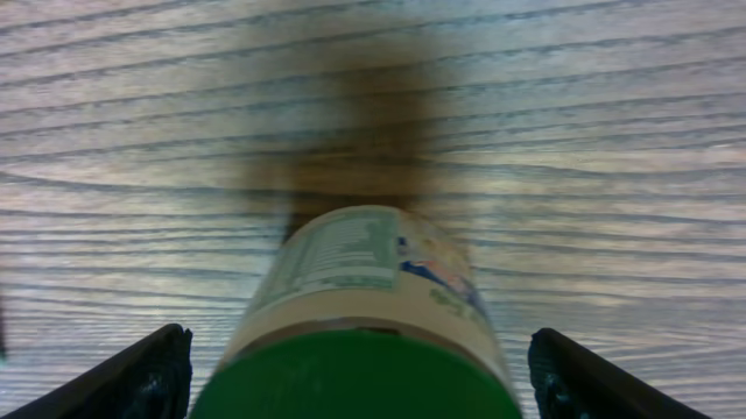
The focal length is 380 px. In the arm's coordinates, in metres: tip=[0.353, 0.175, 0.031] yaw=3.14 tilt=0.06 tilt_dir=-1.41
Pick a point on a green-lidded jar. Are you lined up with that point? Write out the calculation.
Green-lidded jar: at (364, 342)
Where the gripper would land: (370, 270)
Gap right in the image ≈ 0.000 m
Gap up in the image ≈ 0.027 m (as if seen from straight overhead; perspective puts the point's pixel below the landing spot)
Image right, in the arm's axes = (cos(yaw), sin(yaw)) = (cos(3.14), sin(3.14)) = (-1.000, 0.002)
Image up, in the arm's axes = (-sin(yaw), cos(yaw)) = (-0.002, -1.000)
Move = gap right · image right + gap up · image up = 0.000 · (-1.000, 0.002) + 0.027 · (-0.002, -1.000) = (0.000, -0.027) m
Target = tip + move = (0.353, 0.175) + (0.000, -0.027) = (0.353, 0.148) m
Length of the move = √(0.000² + (-0.027)²) = 0.027 m
Lined up (within 0.02 m)? 0.027 ≥ 0.02, so no
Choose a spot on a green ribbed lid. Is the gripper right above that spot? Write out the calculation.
Green ribbed lid: at (347, 374)
Where the gripper would land: (370, 270)
Gap right in the image ≈ -0.003 m
Gap up in the image ≈ 0.025 m (as if seen from straight overhead; perspective puts the point's pixel below the landing spot)
Image right, in the arm's axes = (cos(yaw), sin(yaw)) = (cos(3.14), sin(3.14)) = (-1.000, 0.002)
Image up, in the arm's axes = (-sin(yaw), cos(yaw)) = (-0.002, -1.000)
Move = gap right · image right + gap up · image up = -0.003 · (-1.000, 0.002) + 0.025 · (-0.002, -1.000) = (0.003, -0.025) m
Target = tip + move = (0.353, 0.175) + (0.003, -0.025) = (0.356, 0.150) m
Length of the move = √(0.003² + (-0.025)²) = 0.025 m
Lined up (within 0.02 m)? 0.025 ≥ 0.02, so no
